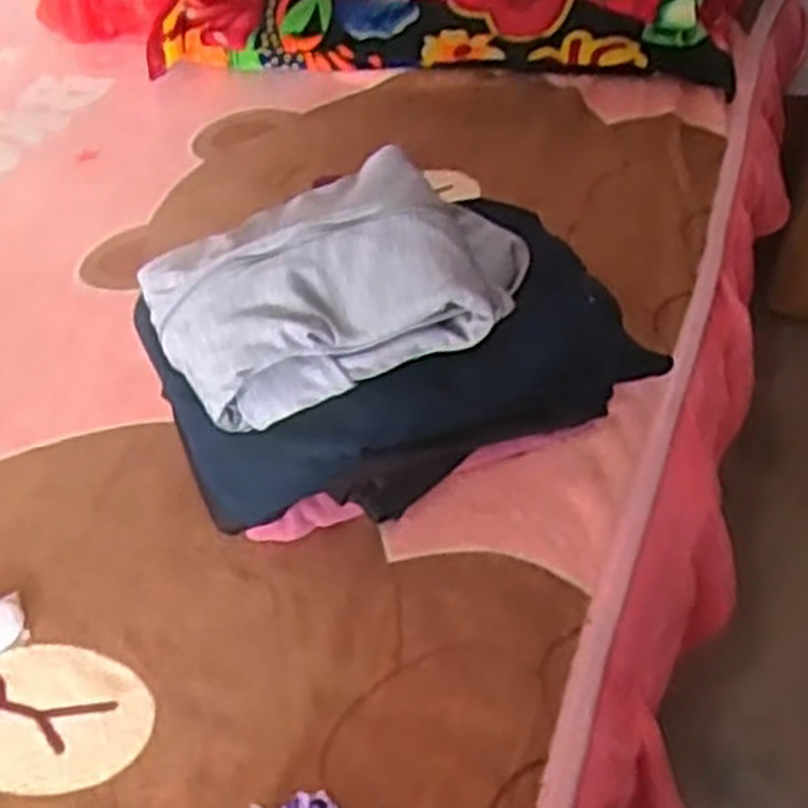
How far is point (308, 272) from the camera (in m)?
0.658
